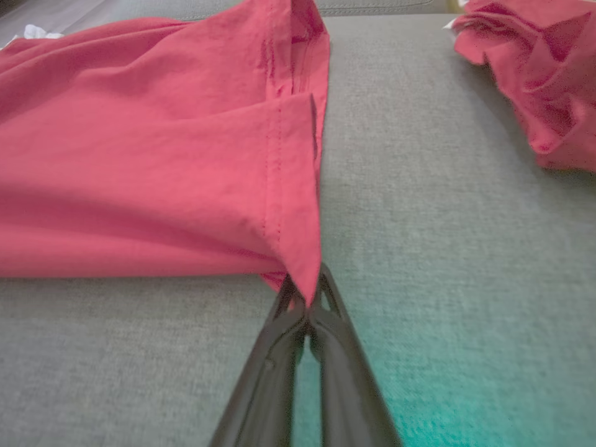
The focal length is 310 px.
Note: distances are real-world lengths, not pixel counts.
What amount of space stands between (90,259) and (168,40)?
6.08 inches

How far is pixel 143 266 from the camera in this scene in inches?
4.57

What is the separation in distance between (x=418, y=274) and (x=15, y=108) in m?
0.254

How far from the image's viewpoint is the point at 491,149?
0.482 ft

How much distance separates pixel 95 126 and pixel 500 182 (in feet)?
0.686

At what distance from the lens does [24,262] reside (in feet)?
0.392

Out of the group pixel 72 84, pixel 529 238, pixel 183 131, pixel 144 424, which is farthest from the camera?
pixel 72 84

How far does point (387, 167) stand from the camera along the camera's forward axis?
14.3cm

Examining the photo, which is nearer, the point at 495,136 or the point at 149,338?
the point at 149,338

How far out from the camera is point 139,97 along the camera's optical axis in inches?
7.59

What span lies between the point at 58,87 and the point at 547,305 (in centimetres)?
28.9

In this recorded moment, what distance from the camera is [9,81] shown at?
196 mm

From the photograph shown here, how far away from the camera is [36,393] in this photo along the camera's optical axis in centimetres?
9.6

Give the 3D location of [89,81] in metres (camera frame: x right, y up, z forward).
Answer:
(-0.134, 0.091, 0.203)

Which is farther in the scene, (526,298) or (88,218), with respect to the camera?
(88,218)

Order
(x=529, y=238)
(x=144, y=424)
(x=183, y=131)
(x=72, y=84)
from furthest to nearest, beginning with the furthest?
(x=72, y=84) > (x=183, y=131) > (x=529, y=238) > (x=144, y=424)

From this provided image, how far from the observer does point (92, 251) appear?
12.0cm

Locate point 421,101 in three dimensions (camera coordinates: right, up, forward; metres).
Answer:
(0.069, 0.069, 0.175)

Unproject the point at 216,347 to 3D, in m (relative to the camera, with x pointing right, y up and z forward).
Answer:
(-0.027, -0.042, 0.100)

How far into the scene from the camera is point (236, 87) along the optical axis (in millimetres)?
184

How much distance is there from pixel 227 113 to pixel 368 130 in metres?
0.071

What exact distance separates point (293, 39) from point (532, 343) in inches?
8.64

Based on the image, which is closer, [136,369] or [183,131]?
[136,369]
